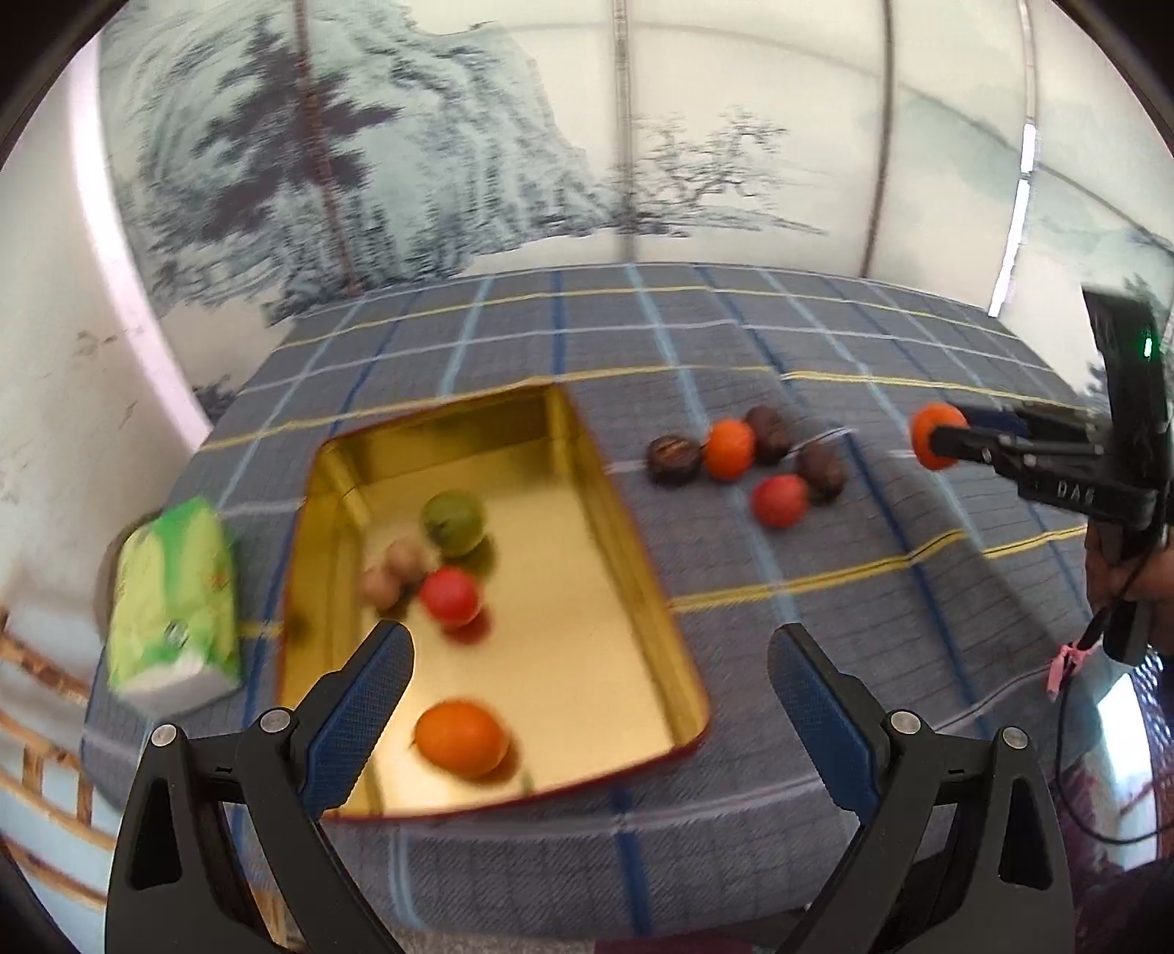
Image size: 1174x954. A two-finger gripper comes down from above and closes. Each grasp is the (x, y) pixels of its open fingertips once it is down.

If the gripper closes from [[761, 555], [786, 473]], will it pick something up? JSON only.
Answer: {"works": false, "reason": "blocked"}

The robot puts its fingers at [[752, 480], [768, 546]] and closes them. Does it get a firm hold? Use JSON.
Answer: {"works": false, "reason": "blocked"}

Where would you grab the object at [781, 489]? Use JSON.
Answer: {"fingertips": [[718, 496], [830, 524]]}

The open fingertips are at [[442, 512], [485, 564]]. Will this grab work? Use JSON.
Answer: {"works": true}

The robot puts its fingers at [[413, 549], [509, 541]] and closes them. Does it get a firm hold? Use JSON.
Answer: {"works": false, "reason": "blocked"}

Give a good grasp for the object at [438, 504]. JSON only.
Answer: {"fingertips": [[409, 568], [509, 509]]}

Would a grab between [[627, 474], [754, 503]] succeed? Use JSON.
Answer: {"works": false, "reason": "slips"}

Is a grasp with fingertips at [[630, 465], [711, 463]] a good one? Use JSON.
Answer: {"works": false, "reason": "finger_hits_object"}

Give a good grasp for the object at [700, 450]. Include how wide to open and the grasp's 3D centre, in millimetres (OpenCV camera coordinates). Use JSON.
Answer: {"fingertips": [[638, 448], [758, 475]], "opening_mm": 83, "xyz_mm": [73, -24, 296]}

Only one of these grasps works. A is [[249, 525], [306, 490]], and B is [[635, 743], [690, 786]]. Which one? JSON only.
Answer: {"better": "B", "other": "misses"}

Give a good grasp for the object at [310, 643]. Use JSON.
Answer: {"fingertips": [[598, 617], [717, 651]]}

